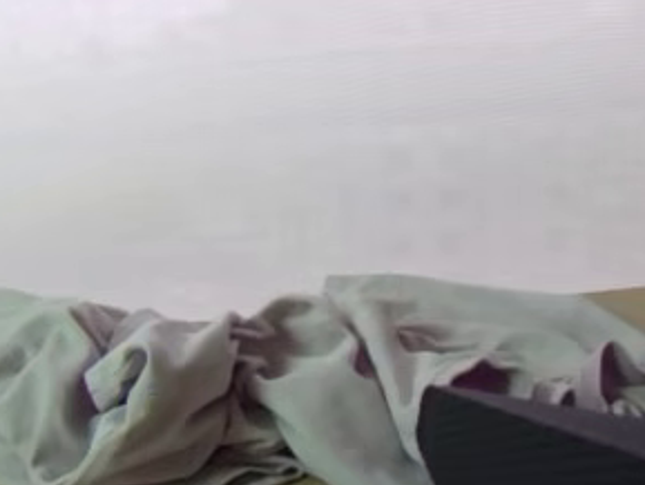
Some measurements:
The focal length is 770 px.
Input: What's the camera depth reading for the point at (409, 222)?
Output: 23.3 inches
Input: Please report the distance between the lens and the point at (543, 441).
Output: 3.1 inches
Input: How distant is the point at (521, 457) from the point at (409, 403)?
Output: 10.7 inches
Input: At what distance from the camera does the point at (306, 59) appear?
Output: 22.0 inches
